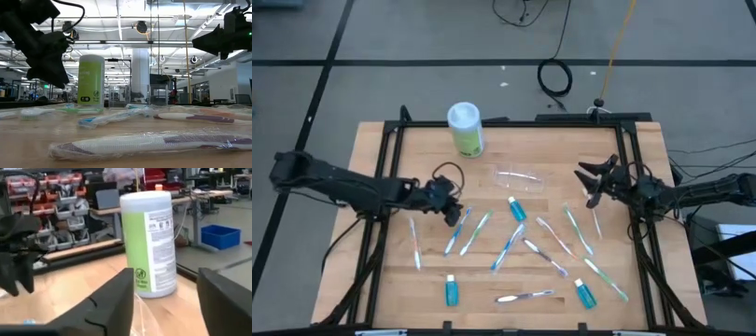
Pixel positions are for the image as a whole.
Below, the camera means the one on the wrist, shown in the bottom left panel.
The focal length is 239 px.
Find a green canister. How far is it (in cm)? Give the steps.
Position in the image: (150, 242)
Opposite edges: (125, 247), (173, 242)
Size in the image = sqrt((173 - 125)**2 + (247 - 242)**2) = 48 px
Real size ~ 9.9 cm
Depth = focal length * real size / size in the image = 239 * 9.9 / 48 = 49.3 cm
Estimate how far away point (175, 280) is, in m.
0.514
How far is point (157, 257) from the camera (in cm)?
47.2
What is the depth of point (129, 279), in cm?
9.1
